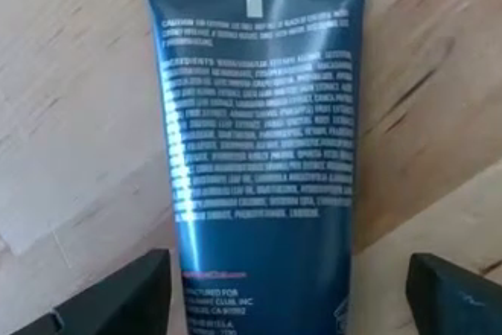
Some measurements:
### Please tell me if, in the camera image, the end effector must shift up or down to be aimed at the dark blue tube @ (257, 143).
up

